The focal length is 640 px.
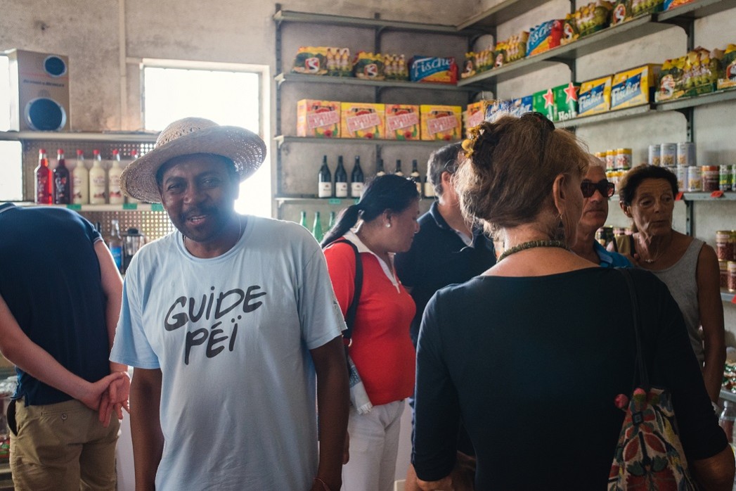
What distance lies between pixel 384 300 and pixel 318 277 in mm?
815

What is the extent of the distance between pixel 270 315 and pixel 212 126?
0.51 m

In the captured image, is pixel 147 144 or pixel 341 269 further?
pixel 147 144

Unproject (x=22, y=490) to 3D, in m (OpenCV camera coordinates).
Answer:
(-1.24, 0.88, 2.32)

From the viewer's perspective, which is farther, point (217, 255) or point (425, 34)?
point (425, 34)

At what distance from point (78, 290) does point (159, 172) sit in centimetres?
88

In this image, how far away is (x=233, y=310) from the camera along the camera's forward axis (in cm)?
154

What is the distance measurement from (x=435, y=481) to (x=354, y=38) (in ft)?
16.5

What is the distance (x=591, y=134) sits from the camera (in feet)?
15.1

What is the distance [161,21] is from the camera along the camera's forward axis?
5.18m

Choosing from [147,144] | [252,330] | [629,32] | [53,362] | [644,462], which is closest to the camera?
[644,462]

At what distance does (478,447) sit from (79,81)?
4.79 metres

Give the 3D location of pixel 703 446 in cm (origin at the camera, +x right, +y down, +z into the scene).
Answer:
(58, 35, 111)

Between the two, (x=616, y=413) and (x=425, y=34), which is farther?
(x=425, y=34)

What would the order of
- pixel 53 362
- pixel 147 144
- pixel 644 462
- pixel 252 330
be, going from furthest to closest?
pixel 147 144, pixel 53 362, pixel 252 330, pixel 644 462

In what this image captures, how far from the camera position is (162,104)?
5391mm

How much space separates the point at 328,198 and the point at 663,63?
272cm

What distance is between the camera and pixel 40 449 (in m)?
2.29

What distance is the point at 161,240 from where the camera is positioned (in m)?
1.71

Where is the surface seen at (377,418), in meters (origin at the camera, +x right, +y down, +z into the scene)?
(0.03, 0.64, 2.39)

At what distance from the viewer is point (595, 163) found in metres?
2.27

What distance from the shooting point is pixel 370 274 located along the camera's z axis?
8.02ft

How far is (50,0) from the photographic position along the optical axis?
4.86m
